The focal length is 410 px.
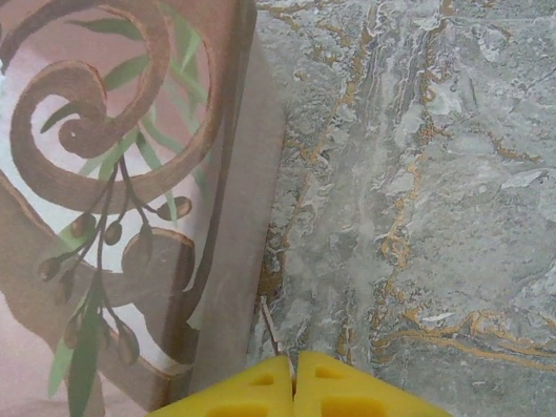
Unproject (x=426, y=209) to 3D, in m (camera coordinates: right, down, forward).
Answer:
(0.054, 0.000, 0.149)

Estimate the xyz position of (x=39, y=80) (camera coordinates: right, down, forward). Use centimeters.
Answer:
(-4.5, -2.4, 7.9)

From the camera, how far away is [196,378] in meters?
0.087

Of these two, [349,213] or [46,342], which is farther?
[349,213]

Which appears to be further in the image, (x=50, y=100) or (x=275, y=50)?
(x=275, y=50)

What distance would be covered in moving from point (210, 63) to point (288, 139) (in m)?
0.083

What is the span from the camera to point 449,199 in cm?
14.9

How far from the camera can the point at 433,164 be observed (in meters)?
0.151

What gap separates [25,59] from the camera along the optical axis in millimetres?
79

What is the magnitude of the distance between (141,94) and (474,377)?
0.455ft

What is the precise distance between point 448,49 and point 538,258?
84 mm

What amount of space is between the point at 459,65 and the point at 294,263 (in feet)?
0.319

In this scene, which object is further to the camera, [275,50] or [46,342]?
[275,50]

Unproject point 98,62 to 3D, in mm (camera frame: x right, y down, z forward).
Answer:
(-34, -28, 79)

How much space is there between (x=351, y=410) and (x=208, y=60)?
70 millimetres

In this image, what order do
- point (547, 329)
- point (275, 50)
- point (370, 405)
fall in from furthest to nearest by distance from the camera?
1. point (275, 50)
2. point (547, 329)
3. point (370, 405)

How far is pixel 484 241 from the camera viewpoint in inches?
5.71

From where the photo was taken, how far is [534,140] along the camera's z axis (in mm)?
147

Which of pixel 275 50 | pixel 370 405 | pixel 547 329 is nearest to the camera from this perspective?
pixel 370 405

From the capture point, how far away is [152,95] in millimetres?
78

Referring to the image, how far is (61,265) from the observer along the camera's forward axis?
0.074 meters

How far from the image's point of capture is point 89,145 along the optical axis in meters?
0.077

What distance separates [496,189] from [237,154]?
10.3cm
